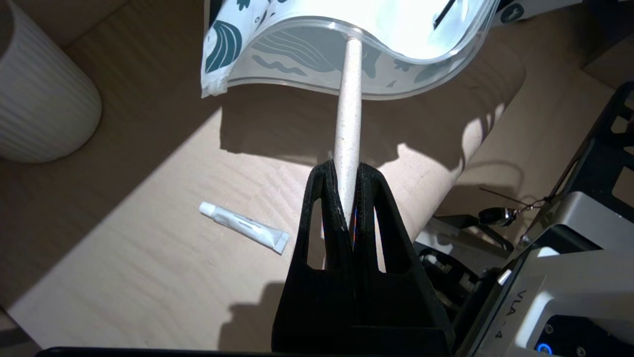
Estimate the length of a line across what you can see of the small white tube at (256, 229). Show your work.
Actual size ≈ 7.4 cm
Opposite edges: (202, 202), (286, 245)
Apparent size = sqrt((286 - 202)^2 + (245 - 202)^2) = 94 px
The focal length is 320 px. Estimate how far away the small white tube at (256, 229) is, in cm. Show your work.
Depth = focal length * actual size / apparent size = 320 * 7.4 / 94 = 25.2 cm
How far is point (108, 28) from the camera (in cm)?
30.1
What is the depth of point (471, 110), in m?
0.31
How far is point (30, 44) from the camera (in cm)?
19.9
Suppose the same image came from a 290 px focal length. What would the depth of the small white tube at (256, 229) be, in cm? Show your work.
Depth = focal length * actual size / apparent size = 290 * 7.4 / 94 = 22.8 cm
